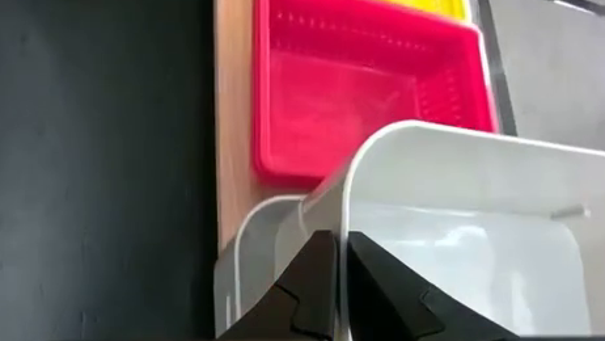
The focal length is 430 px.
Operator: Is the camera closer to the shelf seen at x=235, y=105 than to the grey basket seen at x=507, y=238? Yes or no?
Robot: no
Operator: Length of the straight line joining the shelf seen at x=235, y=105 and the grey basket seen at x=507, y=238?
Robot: 186 millimetres
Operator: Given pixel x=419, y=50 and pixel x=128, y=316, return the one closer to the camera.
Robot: pixel x=128, y=316
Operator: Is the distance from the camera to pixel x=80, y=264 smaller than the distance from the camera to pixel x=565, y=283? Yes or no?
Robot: no
